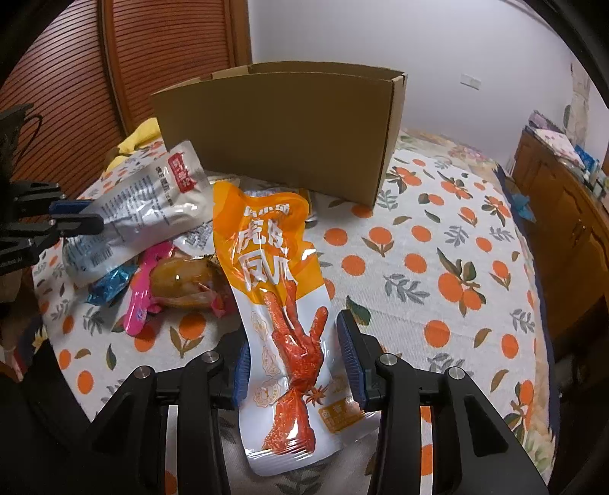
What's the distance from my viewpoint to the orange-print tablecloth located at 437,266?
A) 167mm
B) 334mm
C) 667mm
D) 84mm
A) 167mm
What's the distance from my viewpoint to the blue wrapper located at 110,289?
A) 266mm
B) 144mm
B) 144mm
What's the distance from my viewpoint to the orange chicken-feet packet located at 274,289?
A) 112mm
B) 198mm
A) 112mm
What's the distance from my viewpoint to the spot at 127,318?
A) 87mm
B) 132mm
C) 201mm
B) 132mm
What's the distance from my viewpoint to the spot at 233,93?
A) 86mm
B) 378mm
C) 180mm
C) 180mm
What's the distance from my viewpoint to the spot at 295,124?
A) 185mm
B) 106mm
A) 185mm
